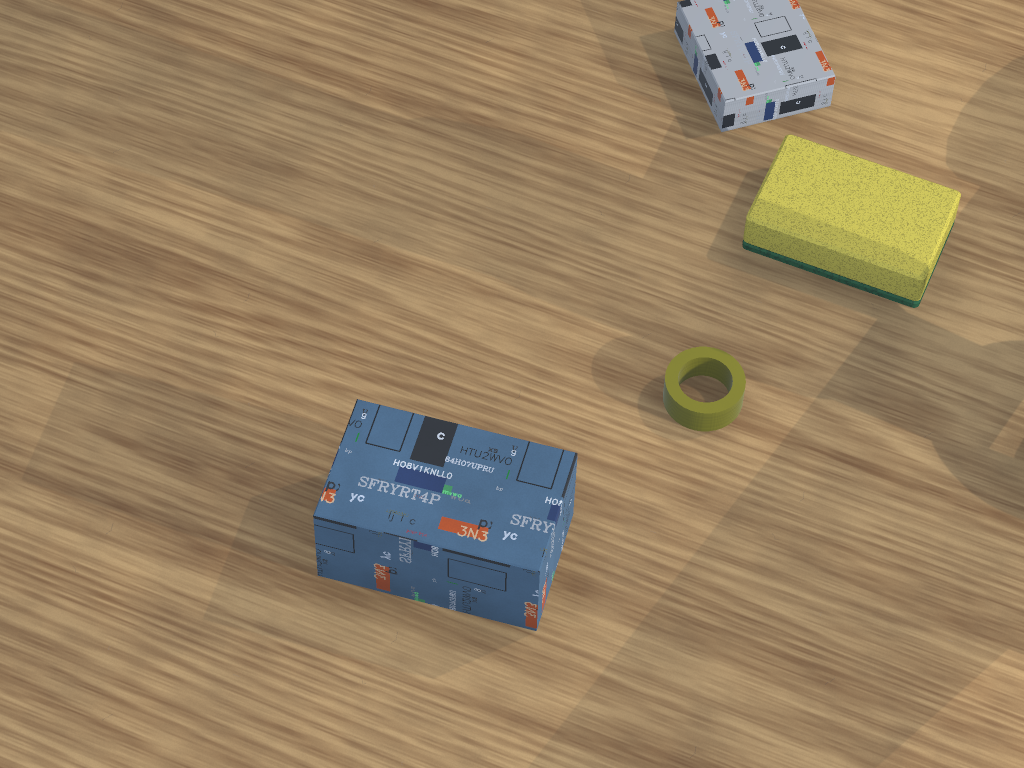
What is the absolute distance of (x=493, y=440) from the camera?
150.9 cm

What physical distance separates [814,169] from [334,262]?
29.8 cm

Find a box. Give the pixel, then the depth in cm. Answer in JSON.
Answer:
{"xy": [753, 59], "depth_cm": 171.7}

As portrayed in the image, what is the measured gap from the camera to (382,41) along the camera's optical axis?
5.770 ft

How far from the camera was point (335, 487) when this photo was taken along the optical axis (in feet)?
4.888

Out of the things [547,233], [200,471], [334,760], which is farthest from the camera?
[547,233]

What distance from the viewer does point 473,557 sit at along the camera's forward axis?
147.0 centimetres

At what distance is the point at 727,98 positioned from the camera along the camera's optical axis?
1.698 metres

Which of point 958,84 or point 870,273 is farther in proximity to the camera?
point 958,84

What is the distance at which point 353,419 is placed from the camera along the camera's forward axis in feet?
4.970

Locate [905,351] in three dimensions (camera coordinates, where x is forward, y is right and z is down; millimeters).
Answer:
(1630, 235, -19)

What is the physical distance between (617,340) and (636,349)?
1.3cm

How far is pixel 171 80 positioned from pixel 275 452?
0.291m

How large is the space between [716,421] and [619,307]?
0.103 meters

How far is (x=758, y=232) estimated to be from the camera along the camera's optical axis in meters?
1.650

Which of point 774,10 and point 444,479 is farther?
point 774,10

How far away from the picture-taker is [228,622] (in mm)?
1517

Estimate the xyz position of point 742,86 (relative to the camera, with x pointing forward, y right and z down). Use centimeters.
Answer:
(170.4, 14.4, -18.6)
